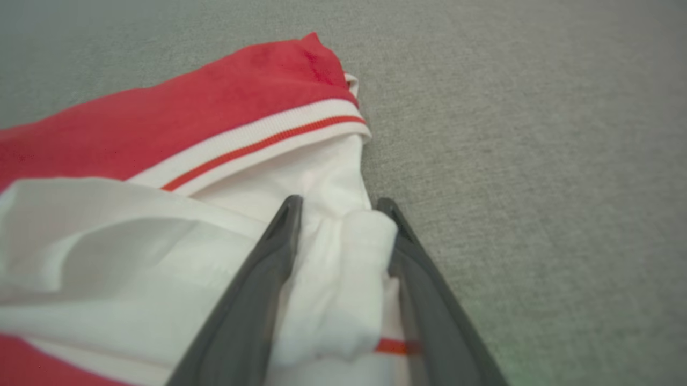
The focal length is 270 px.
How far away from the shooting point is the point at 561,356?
6.9 cm

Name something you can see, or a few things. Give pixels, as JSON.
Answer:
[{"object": "white ribbed band", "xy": [256, 137]}]

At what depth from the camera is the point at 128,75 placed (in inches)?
5.84

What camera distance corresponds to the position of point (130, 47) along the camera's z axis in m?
0.17

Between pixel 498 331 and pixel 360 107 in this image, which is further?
pixel 360 107

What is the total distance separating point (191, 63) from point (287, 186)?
11.1cm

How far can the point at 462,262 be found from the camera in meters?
0.08

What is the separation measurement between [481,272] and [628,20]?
0.21m

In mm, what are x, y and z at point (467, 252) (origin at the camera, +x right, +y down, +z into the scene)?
(40, 20, 84)

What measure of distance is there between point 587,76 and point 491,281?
0.399 feet

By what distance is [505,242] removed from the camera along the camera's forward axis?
85mm

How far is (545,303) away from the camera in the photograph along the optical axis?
75 millimetres

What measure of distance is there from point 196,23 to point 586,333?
10.04 inches

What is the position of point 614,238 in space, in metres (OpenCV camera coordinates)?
(0.090, 0.016, 0.084)

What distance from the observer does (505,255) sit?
8.3 centimetres

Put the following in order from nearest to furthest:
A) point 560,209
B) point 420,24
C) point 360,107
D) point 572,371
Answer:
point 572,371
point 560,209
point 360,107
point 420,24

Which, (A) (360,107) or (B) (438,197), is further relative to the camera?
(A) (360,107)

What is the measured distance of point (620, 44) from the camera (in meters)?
0.14
